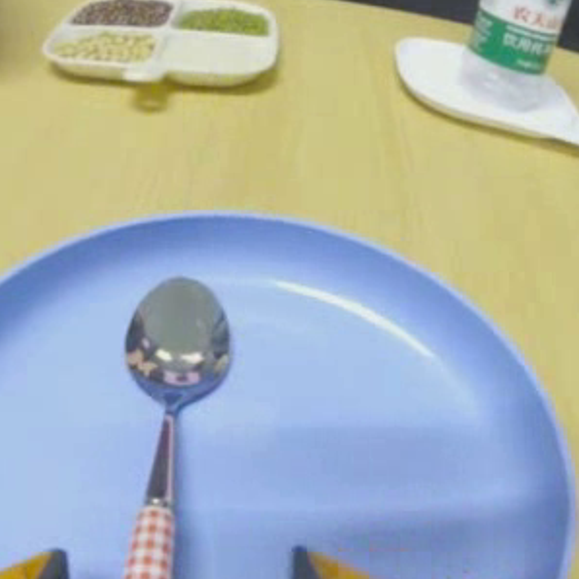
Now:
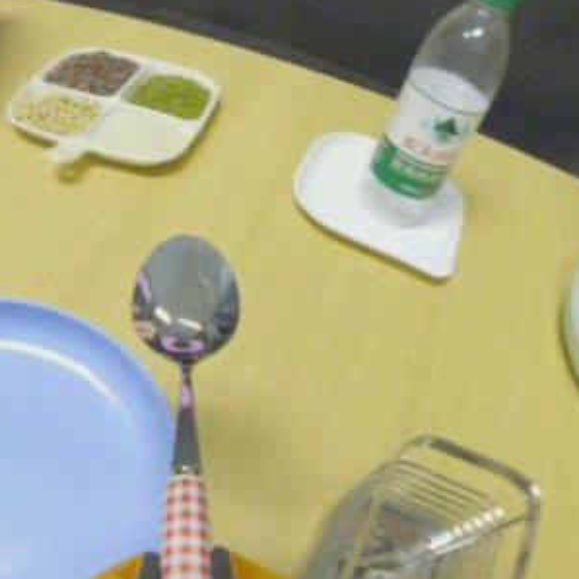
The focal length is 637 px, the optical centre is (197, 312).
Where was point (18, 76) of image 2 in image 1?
[34, 34]
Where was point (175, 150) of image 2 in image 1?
[264, 62]
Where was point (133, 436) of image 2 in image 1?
[420, 352]
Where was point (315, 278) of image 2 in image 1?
[477, 164]
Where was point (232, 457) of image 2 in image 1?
hidden
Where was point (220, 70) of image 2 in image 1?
[256, 0]
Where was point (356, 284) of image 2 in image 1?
[518, 165]
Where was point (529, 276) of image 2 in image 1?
out of view
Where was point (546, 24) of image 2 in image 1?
out of view
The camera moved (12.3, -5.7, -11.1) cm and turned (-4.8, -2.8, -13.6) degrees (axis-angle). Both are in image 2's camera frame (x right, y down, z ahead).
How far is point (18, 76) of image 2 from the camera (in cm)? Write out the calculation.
Match in image 1: (34, 34)
Lens distortion: too large to triangulate
Depth by eye ≈ 53.5 cm
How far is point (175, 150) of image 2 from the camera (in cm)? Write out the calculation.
Match in image 1: (264, 62)
Lens distortion: too large to triangulate
Depth by eye ≈ 47.3 cm
